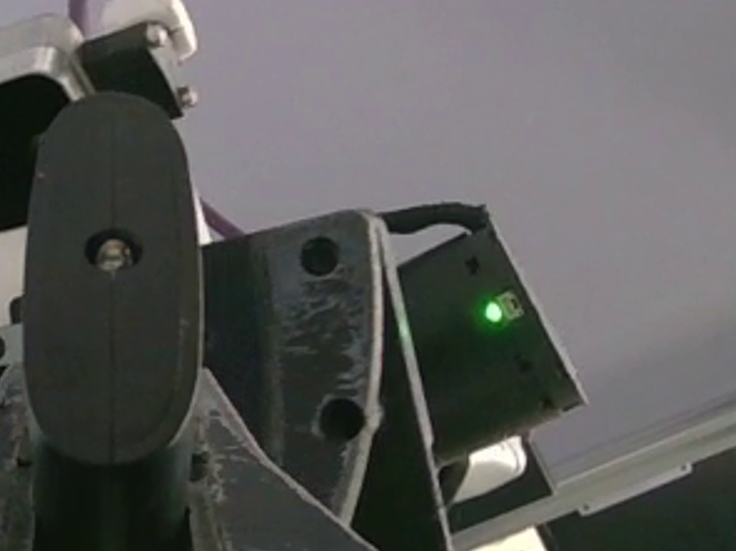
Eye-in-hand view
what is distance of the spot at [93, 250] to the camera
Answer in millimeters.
About 87 millimeters.
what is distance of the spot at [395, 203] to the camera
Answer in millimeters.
About 872 millimeters.
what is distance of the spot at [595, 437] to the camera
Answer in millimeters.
About 959 millimeters.
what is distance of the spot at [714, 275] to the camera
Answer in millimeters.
About 941 millimeters.
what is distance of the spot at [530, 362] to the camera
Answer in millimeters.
About 289 millimeters.
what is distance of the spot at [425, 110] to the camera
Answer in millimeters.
About 855 millimeters.
